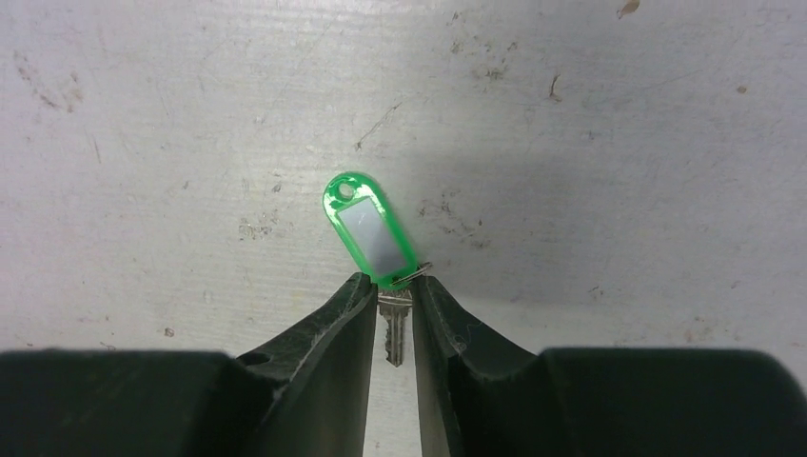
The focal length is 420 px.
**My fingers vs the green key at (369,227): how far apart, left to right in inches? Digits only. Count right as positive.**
-0.3

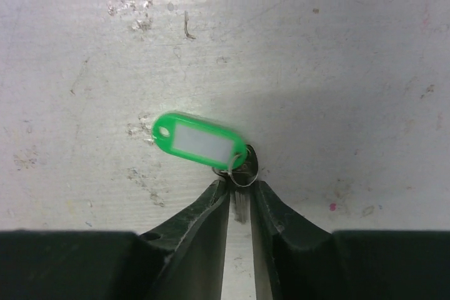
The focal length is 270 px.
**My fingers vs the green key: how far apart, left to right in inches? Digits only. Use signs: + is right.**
-0.8

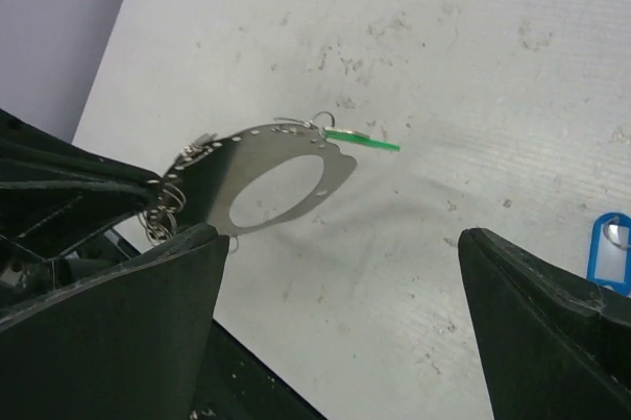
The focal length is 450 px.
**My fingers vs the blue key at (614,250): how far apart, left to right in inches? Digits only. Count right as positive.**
+5.9

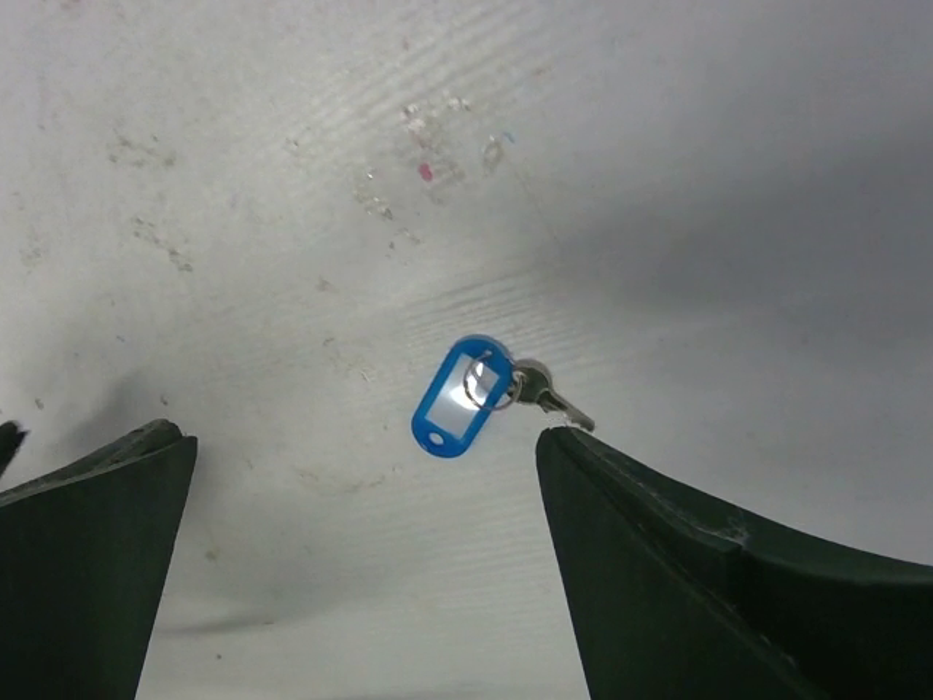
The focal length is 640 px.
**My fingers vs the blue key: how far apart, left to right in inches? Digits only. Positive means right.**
+1.3

